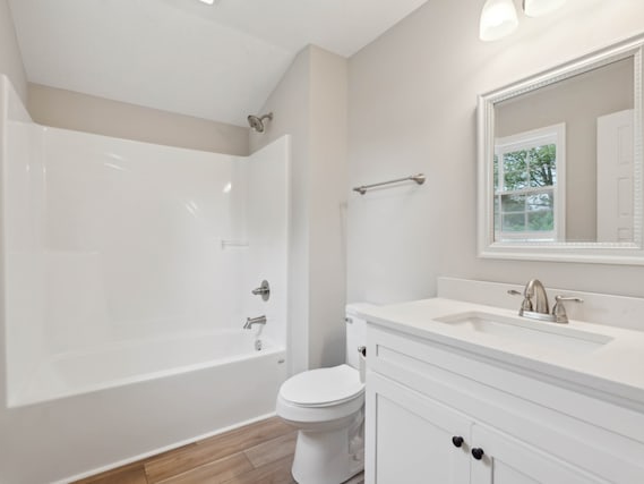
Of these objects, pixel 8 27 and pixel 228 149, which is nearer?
pixel 8 27

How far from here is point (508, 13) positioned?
1270 millimetres

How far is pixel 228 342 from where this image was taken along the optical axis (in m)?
2.75

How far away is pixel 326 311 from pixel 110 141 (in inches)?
79.1

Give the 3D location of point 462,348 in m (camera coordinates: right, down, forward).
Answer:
(0.40, 0.31, 0.93)

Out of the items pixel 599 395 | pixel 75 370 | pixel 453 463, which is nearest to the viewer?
pixel 599 395

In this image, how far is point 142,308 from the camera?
8.15 ft

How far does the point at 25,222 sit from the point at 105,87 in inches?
43.9

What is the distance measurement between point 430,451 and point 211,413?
1437mm

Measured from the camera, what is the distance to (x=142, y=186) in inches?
98.4

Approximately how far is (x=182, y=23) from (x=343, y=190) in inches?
57.4

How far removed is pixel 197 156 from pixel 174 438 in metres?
2.04

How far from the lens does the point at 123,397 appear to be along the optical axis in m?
1.72

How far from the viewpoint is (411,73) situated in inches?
71.9

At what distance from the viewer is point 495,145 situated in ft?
4.73

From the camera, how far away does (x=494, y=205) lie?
1448 mm

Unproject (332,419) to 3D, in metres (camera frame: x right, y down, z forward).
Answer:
(0.05, 0.82, 1.49)

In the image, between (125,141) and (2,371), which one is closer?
(2,371)

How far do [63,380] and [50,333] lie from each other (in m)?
0.32

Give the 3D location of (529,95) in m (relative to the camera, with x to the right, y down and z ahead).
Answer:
(0.85, -0.60, 1.33)

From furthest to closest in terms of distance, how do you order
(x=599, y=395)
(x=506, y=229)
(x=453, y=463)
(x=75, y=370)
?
(x=75, y=370)
(x=506, y=229)
(x=453, y=463)
(x=599, y=395)

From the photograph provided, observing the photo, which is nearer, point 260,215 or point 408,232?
point 408,232

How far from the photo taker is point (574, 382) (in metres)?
0.71
